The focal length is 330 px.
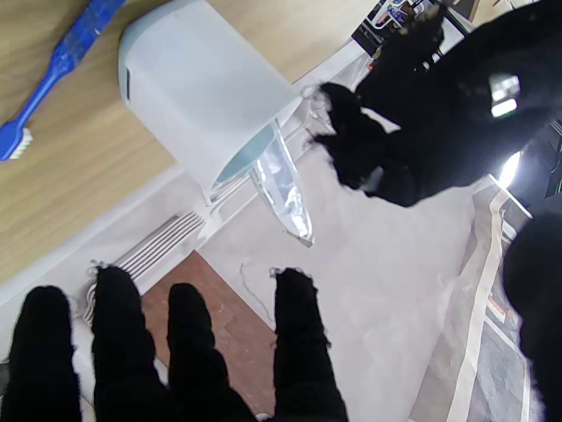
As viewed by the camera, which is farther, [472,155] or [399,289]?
[399,289]

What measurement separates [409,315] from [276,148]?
590mm

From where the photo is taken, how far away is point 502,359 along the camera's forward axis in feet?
2.597

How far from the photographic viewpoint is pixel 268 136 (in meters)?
0.241

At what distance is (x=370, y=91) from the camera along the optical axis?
0.767ft

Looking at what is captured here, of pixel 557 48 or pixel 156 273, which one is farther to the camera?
pixel 156 273

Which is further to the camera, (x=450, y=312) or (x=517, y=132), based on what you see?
(x=450, y=312)

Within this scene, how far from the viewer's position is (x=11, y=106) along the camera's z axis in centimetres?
17.8

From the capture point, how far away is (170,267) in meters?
0.506

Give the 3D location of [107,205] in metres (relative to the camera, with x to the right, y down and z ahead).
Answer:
(-0.253, -0.009, 0.453)

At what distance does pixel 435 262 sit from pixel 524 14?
2.331 ft

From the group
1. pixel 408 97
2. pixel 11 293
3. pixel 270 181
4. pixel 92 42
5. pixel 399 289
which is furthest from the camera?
pixel 399 289

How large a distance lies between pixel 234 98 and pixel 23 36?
0.119 metres

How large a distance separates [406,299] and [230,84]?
66.3 cm

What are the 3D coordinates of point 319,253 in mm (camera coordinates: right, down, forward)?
(75, 86, 689)

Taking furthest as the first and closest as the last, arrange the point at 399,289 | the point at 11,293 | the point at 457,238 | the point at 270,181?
the point at 457,238, the point at 399,289, the point at 11,293, the point at 270,181

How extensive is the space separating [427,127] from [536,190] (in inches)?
157.74

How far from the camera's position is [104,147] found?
12.32 inches

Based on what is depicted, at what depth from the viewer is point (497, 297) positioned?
87.8 cm

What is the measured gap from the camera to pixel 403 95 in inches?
8.88

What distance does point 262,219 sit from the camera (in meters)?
0.652

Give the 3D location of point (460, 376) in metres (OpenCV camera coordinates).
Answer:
(0.357, 0.332, 0.718)

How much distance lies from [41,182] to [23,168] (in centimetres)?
3.9
